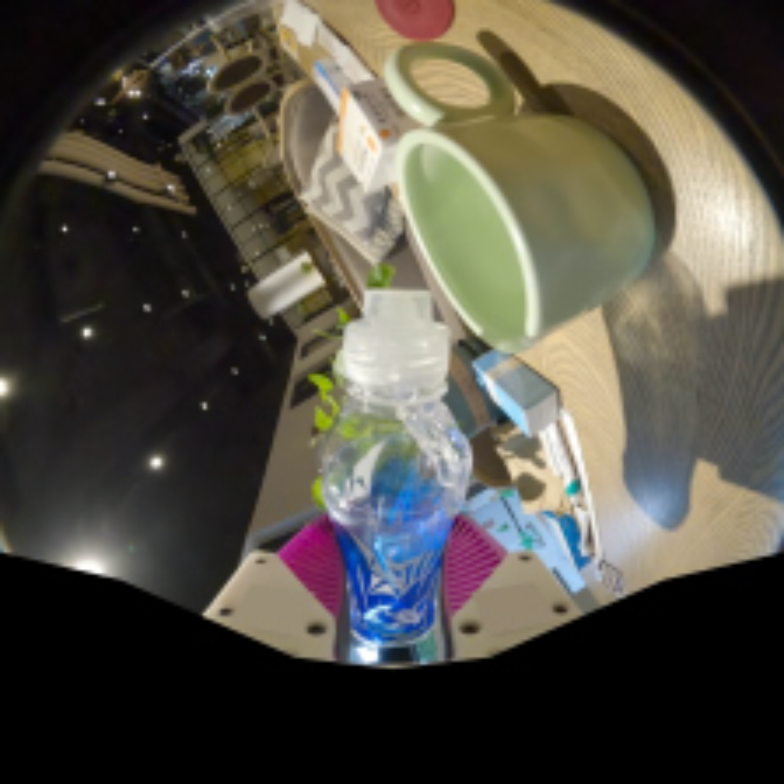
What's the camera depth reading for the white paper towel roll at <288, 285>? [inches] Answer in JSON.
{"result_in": 188.6}
